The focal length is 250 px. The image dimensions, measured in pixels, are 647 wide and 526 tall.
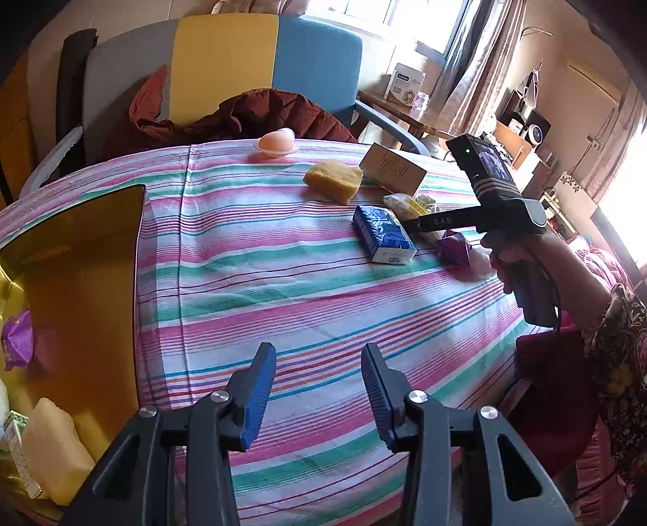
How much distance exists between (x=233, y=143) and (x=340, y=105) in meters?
0.731

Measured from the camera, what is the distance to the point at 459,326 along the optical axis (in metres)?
0.235

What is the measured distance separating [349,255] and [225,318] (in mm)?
141

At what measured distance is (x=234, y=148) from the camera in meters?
0.361

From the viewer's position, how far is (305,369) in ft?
0.568

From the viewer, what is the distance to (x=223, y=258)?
220 millimetres

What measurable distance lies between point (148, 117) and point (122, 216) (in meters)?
0.575

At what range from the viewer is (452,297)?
259 millimetres

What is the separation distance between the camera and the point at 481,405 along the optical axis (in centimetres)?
18.2

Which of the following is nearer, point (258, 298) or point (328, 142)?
point (258, 298)

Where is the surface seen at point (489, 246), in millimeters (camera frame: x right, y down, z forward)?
(185, -38, 219)

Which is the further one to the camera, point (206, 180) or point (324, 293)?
point (206, 180)

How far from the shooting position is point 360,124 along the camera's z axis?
3.969ft

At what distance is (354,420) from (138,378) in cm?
14.1

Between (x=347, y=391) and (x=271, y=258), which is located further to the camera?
(x=271, y=258)

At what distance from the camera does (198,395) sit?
0.143 metres

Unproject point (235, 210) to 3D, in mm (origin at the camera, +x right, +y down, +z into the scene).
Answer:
(-93, -82, 263)
